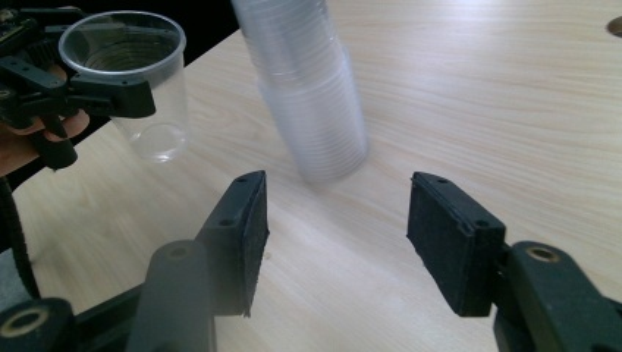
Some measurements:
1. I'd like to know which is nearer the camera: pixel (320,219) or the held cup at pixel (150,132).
The held cup at pixel (150,132).
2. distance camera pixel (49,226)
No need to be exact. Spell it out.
Fourteen inches.
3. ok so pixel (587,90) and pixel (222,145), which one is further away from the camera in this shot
Pixel (222,145).
